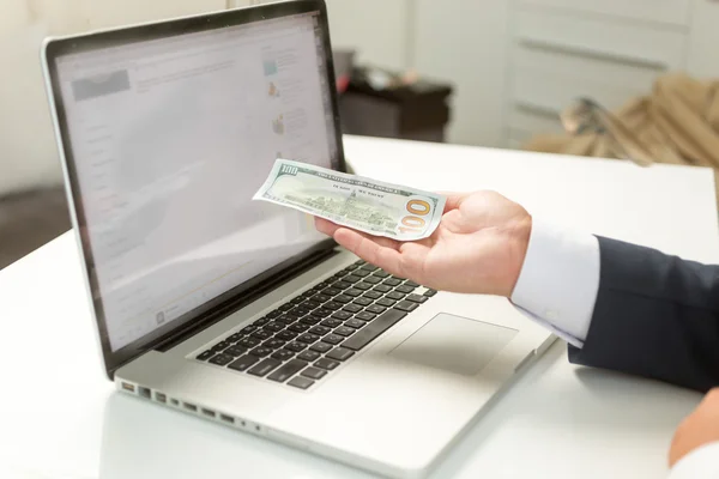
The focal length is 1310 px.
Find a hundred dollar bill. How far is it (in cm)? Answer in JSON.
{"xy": [354, 200], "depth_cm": 111.6}
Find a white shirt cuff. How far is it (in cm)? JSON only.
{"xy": [560, 280], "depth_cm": 101.6}
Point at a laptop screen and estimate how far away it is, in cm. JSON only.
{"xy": [191, 161], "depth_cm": 104.6}
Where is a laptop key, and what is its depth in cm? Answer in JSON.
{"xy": [374, 329], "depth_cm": 105.4}
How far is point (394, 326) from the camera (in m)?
1.07
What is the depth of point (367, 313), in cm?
108.2
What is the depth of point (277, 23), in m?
1.13
